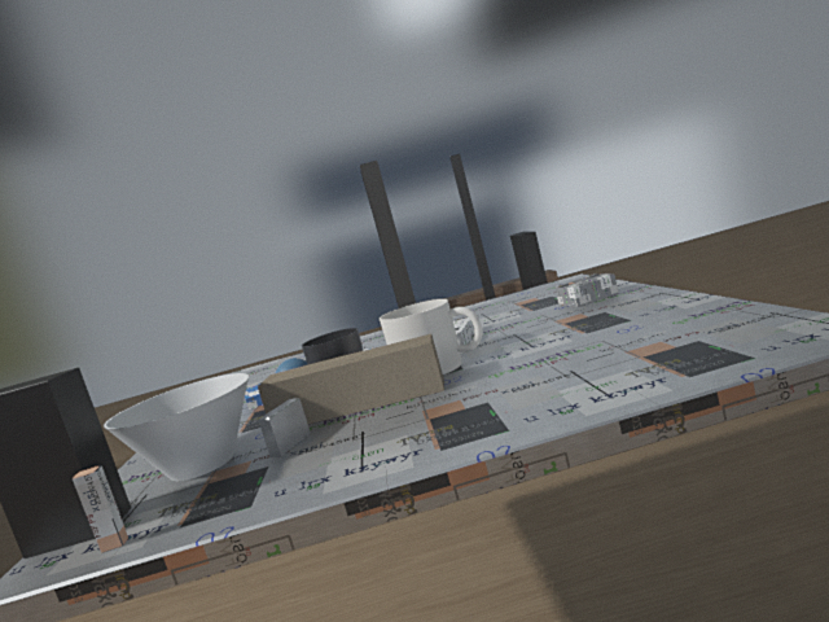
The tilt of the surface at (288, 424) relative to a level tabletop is 90°.
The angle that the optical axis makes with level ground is 8°.
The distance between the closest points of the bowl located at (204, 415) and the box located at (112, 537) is 6.7 cm.
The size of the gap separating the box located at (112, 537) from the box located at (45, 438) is 2.3 cm.
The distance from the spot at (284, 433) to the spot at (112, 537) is 17.4 cm.
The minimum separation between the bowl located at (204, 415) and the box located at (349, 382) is 1.6 cm.
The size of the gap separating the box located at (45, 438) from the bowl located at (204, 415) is 1.1 cm.
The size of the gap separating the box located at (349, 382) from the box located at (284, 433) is 3.0 cm.
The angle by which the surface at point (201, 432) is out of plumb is 27°.
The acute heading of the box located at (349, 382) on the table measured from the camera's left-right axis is 3°.
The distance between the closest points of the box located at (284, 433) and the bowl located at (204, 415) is 3.4 cm.
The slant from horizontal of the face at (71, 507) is 90°.
